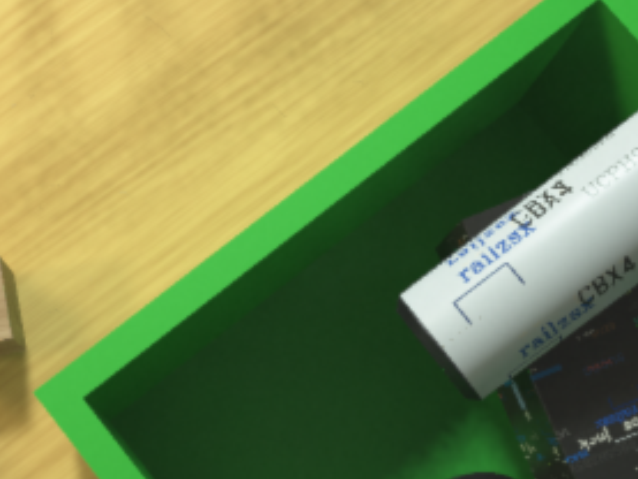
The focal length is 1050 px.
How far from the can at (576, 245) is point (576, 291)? 0.017 m
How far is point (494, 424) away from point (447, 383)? 0.031 m
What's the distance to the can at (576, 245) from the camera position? 0.402 m
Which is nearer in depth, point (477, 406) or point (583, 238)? point (583, 238)
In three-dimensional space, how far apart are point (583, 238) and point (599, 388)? 0.069 m
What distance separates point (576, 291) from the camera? 0.404 m
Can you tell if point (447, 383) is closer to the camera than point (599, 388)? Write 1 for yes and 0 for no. 0
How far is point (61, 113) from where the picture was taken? 0.551 m
